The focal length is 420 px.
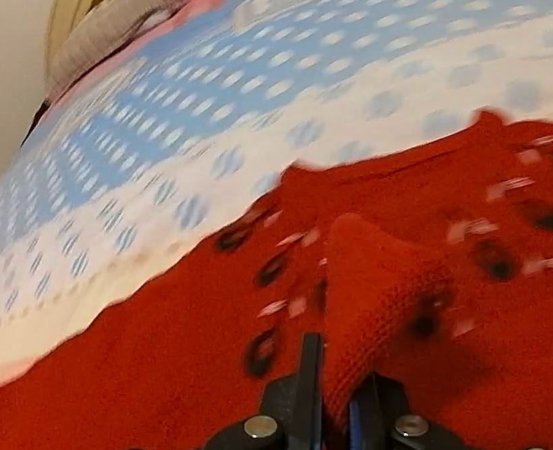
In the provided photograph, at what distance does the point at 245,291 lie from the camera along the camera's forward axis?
0.262 m

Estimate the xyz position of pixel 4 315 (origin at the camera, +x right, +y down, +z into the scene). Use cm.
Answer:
(-33.8, 10.5, 42.2)

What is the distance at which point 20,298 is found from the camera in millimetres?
423

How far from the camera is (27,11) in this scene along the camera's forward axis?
52.10 inches

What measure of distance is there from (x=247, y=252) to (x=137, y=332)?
0.101 meters

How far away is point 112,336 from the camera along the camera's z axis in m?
0.294

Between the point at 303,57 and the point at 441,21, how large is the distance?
6.59 inches

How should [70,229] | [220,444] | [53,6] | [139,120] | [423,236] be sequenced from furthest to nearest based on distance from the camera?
[53,6], [139,120], [70,229], [423,236], [220,444]

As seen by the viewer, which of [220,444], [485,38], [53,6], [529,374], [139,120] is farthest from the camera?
[53,6]

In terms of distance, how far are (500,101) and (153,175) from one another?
0.347m

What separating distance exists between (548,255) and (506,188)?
0.053 m

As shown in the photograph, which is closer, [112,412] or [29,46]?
[112,412]

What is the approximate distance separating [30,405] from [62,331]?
0.254ft

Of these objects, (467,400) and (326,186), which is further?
(326,186)

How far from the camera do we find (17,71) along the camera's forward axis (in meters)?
1.486

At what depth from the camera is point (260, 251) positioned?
278 mm

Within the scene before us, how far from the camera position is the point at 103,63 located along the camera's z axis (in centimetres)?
121.3

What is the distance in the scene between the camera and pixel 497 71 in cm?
28.8

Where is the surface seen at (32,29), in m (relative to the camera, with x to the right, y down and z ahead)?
(-1.041, -0.806, 1.378)

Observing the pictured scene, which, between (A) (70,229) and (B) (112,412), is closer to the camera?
(B) (112,412)

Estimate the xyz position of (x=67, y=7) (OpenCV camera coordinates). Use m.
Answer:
(-0.850, -0.850, 1.331)

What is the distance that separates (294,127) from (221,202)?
0.296 feet

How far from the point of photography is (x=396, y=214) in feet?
0.804
